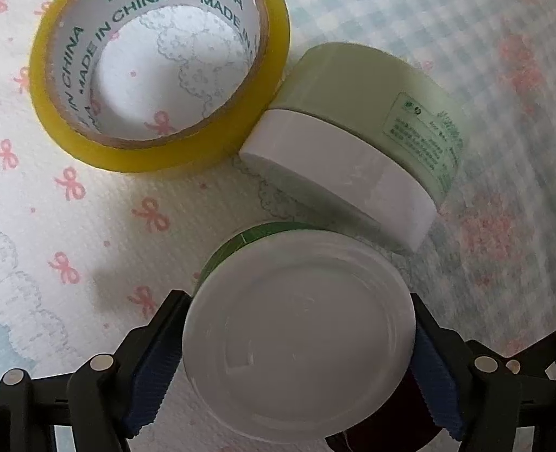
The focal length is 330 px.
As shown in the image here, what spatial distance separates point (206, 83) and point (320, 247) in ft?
0.261

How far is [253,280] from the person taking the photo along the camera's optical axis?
0.267ft

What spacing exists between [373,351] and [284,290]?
0.031 m

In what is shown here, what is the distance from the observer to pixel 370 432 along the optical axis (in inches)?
3.80

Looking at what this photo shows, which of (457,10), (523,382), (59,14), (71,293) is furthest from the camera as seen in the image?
(457,10)

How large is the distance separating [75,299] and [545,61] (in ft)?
0.963

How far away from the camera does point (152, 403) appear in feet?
0.246

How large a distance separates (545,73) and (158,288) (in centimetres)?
25.2

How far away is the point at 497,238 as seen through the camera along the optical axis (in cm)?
14.2

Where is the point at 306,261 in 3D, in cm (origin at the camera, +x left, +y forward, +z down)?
(-0.7, 8.2, 0.9)

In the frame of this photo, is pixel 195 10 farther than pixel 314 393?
Yes

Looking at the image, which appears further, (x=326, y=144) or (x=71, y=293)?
(x=71, y=293)

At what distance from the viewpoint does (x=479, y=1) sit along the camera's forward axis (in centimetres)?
13.9

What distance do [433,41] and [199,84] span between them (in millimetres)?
113

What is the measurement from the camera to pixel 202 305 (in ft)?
0.267

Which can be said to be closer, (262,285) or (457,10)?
(262,285)

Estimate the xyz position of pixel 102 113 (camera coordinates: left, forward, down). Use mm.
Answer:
(69, 113, -43)

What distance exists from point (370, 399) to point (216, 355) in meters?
0.046

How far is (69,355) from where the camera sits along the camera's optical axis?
11.4cm

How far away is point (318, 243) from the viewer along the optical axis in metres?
0.082

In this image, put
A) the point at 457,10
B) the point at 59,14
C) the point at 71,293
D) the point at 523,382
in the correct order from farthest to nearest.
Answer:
the point at 457,10
the point at 71,293
the point at 59,14
the point at 523,382

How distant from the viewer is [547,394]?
59 mm

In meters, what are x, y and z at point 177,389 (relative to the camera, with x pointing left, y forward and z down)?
(0.042, 0.122, 0.067)
